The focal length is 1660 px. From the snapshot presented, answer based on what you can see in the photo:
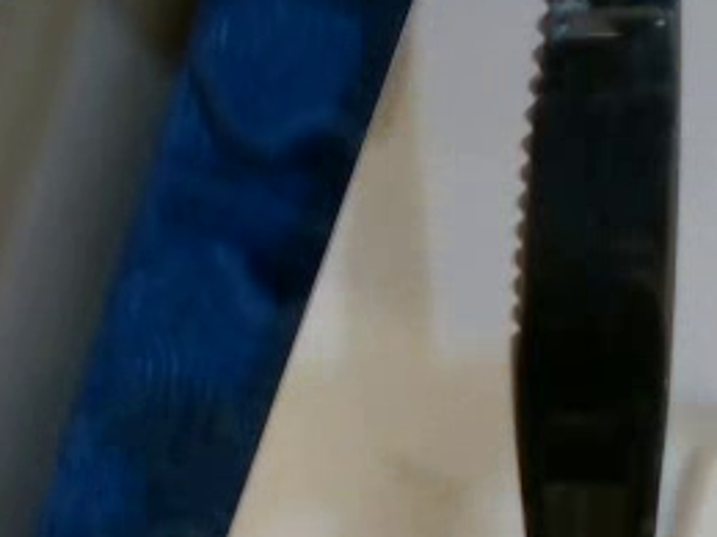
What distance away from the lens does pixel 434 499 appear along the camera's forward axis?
35.3 cm

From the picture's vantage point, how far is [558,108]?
159 mm

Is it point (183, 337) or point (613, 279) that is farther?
point (183, 337)

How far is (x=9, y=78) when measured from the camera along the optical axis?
480mm

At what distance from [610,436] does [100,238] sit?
45.9 centimetres

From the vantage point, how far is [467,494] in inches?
13.85

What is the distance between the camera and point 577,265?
0.519ft

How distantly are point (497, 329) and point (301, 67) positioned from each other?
21.3 cm

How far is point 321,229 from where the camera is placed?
546 mm

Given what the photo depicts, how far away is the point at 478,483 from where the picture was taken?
35.1 centimetres

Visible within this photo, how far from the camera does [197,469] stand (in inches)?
21.95

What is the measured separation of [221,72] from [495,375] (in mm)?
234

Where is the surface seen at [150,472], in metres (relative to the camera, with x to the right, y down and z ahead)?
(-0.071, 0.070, 0.562)

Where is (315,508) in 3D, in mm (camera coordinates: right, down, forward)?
(-9, 52, 359)

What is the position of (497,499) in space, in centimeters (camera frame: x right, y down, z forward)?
(2.9, 4.9, 35.0)

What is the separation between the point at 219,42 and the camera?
55.6cm

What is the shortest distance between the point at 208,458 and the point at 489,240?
0.748ft

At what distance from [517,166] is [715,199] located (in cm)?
4.1

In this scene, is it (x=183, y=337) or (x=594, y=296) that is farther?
(x=183, y=337)
